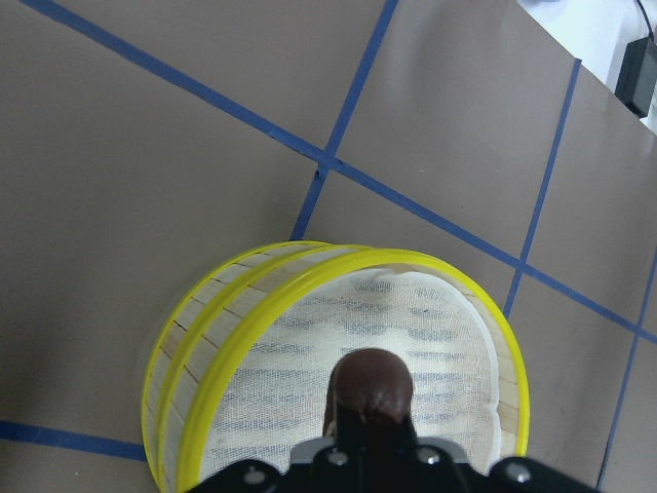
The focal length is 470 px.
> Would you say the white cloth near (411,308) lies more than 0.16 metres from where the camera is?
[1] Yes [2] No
1
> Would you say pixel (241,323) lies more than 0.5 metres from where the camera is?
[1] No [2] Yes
1
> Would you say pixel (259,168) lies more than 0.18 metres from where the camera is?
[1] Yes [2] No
1
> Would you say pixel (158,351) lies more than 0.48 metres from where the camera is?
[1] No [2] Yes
1
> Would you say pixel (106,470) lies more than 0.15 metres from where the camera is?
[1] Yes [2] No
1
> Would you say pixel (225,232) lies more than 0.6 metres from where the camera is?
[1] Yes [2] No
2
